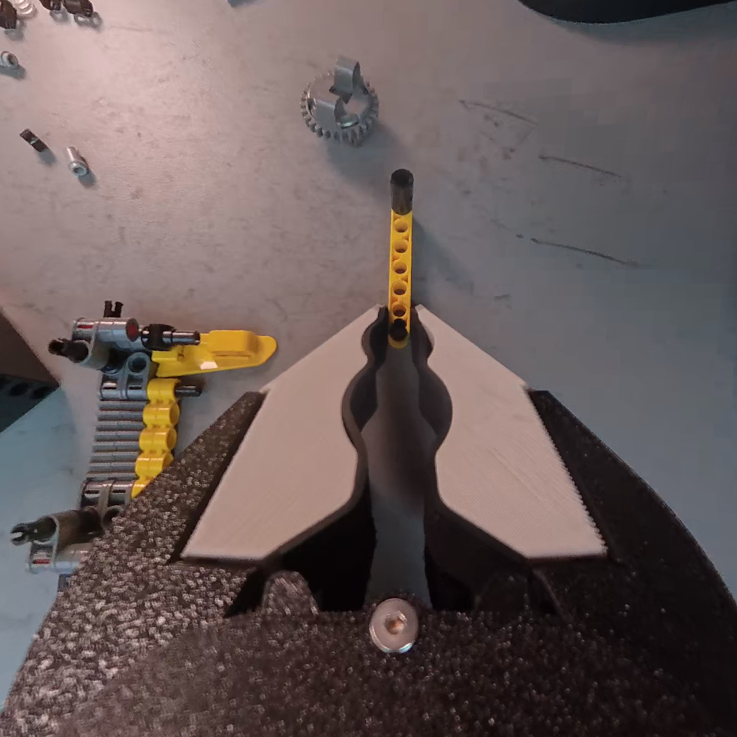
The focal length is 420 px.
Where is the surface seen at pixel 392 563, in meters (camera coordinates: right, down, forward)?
(0.009, 0.062, 0.138)

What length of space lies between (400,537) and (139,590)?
0.091m

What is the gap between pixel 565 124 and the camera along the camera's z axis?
166 mm

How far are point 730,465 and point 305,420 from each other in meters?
0.148

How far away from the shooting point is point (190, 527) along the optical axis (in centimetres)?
7.1

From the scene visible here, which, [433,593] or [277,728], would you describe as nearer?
[277,728]

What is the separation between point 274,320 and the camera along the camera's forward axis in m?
0.156

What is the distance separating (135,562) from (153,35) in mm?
212

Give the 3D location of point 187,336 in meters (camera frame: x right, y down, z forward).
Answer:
(-0.057, -0.011, 0.142)

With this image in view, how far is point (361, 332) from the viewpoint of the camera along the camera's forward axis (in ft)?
0.390

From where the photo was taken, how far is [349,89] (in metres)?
0.154

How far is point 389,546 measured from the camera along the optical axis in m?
0.139

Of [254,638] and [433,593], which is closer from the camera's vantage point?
[254,638]

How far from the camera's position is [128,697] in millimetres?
50

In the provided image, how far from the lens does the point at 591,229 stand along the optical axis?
0.513 feet

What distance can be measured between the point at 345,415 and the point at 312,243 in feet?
0.304

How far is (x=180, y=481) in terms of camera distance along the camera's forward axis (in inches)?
3.11

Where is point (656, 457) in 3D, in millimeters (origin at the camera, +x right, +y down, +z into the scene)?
(100, 30, 139)

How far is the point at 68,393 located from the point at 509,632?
15.9 centimetres

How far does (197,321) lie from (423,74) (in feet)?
0.451
